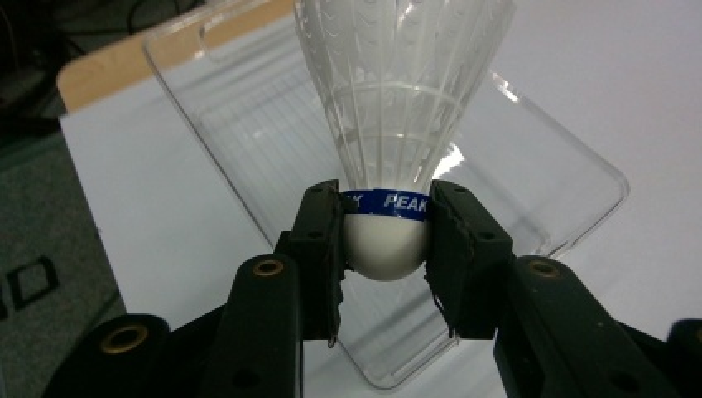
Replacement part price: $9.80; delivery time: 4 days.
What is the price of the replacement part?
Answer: The replacement part costs $9.80.
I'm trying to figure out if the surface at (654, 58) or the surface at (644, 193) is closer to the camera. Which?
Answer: Of the surface at (654, 58) and the surface at (644, 193), the camera is closer to the surface at (644, 193).
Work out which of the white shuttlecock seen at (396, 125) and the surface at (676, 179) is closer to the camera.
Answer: Of the white shuttlecock seen at (396, 125) and the surface at (676, 179), the lower depth value goes to the white shuttlecock seen at (396, 125).
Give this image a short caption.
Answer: Shuttlecock held in a gripper
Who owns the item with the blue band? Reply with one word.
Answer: Unknown
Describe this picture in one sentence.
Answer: A black gripper holds a white shuttlecock over a clear plastic tray on a white surface.
